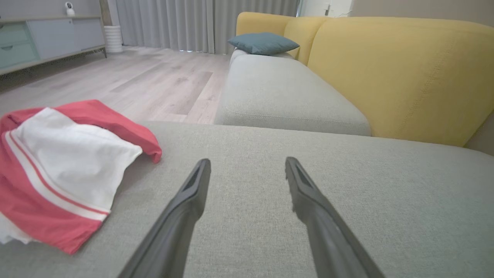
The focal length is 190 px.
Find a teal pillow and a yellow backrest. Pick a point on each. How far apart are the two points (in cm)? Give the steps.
Teal pillow: pixel (263, 43), depth ≈ 155.6 cm
Yellow backrest: pixel (409, 66), depth ≈ 57.9 cm
Difference across the image ≈ 71.2 cm
Depth difference = 155.6 - 57.9 = 97.7 cm
Straight-line distance = sqrt(difference across the image^2 + depth difference^2) = sqrt(71.2^2 + 97.7^2) = 120.9 cm
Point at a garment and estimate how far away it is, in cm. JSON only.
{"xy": [60, 176], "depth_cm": 21.3}
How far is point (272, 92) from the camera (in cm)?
72.8
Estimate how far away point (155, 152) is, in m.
0.323
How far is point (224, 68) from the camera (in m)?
2.559
